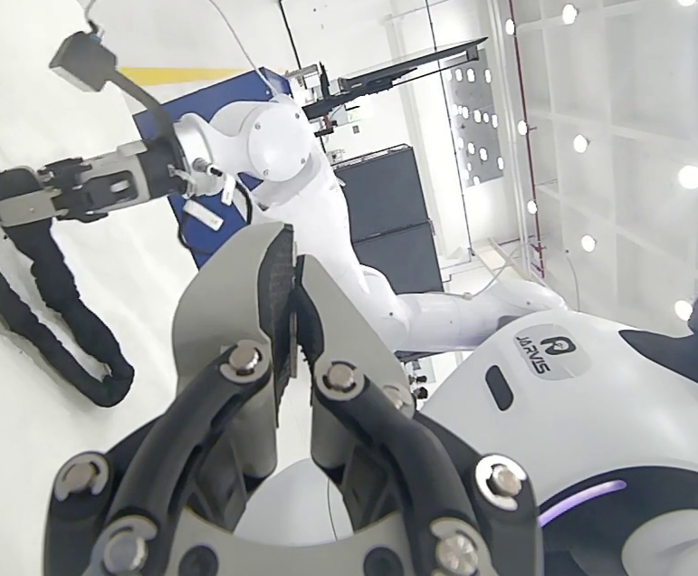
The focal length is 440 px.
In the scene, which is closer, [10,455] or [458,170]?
[10,455]

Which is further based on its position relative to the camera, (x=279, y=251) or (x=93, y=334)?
(x=93, y=334)

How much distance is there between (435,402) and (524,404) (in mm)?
142

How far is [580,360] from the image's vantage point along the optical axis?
1.570 feet

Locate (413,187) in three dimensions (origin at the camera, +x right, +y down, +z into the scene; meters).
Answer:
(0.588, -0.929, 4.031)

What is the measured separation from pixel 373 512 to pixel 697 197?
5652 millimetres

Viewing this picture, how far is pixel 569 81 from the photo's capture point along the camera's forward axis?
5509mm

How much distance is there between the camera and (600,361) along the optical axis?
47.5 centimetres

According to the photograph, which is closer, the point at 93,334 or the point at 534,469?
the point at 93,334

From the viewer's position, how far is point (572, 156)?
5908mm

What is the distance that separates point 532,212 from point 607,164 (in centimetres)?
160.8

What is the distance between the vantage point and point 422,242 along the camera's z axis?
163.29 inches

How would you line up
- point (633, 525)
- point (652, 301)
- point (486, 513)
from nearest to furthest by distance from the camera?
point (486, 513), point (633, 525), point (652, 301)

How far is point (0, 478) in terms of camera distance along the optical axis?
11.70 inches

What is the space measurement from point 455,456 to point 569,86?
261.11 inches

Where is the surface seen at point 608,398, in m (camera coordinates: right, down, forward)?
(0.248, 0.105, 0.443)

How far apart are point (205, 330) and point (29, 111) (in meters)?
0.48

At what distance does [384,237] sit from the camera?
13.665 ft

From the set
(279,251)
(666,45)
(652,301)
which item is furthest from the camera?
(652,301)

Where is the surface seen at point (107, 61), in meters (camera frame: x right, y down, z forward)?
(-0.180, -0.169, 0.291)

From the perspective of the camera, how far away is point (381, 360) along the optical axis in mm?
100

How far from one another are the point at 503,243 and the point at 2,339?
7401 millimetres

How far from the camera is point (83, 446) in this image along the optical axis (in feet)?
1.29
